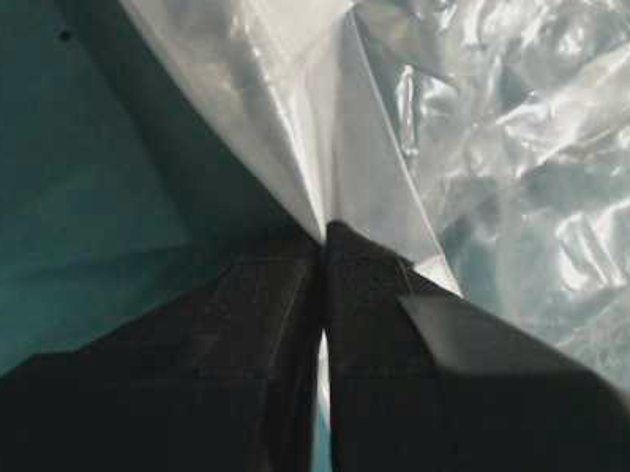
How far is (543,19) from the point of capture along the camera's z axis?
0.169 metres

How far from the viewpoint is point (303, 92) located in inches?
6.18

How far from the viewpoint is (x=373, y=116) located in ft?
0.539

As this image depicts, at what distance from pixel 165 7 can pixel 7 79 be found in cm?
3.6

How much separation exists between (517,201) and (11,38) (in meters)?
0.092

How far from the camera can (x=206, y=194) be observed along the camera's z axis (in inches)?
6.11

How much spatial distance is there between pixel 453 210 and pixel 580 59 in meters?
0.035

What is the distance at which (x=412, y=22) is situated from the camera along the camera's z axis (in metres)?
0.163

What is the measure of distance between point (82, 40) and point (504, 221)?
7.7 centimetres

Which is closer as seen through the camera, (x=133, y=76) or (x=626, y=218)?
(x=133, y=76)

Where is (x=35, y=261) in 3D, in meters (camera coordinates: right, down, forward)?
(-0.034, 0.003, 0.123)

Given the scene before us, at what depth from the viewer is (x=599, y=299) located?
0.180 meters

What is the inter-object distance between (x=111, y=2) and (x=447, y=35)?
0.055m

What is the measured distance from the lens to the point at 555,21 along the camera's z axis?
0.556ft

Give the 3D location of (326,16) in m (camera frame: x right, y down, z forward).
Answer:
(0.002, -0.035, 0.159)

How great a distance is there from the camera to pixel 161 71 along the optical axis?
0.149m

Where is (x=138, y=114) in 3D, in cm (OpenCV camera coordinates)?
(-2.6, -1.8, 14.9)

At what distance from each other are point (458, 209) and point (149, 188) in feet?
0.173

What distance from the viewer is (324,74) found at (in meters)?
0.161

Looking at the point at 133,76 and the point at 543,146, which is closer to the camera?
the point at 133,76
